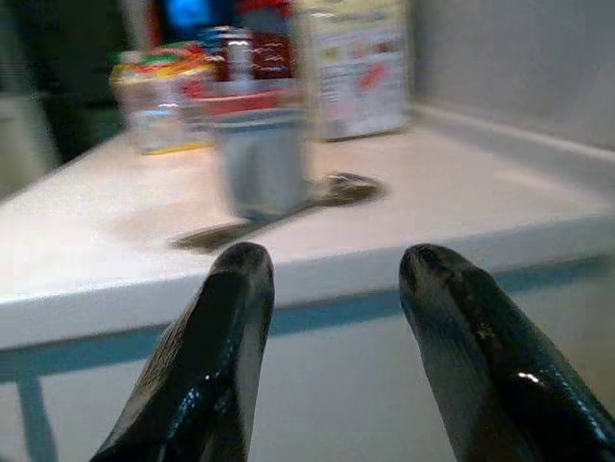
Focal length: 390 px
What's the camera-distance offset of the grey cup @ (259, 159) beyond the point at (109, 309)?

approximately 5.3 centimeters

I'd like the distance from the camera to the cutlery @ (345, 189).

approximately 34.4 centimeters

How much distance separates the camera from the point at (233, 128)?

approximately 29.8 centimeters

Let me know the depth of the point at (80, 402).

approximately 29.6 centimeters

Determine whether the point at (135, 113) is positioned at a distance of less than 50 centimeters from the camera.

no

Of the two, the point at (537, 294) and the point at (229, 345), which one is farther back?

the point at (537, 294)

